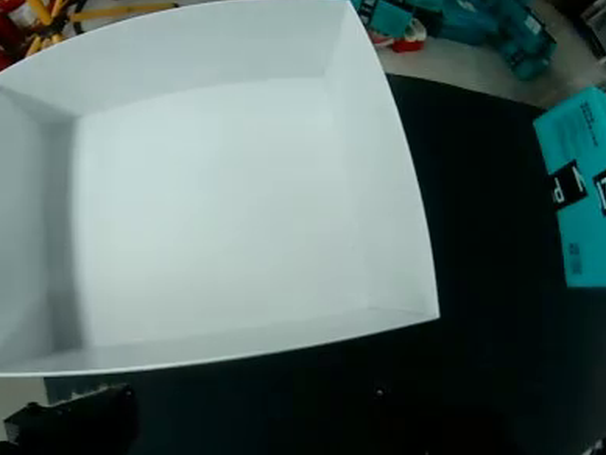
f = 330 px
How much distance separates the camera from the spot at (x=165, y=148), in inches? 13.7
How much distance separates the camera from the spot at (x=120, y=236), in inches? 12.7
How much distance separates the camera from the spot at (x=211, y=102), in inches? 14.5
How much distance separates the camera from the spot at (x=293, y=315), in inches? 13.3
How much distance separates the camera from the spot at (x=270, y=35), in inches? 11.9
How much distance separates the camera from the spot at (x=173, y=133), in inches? 13.9
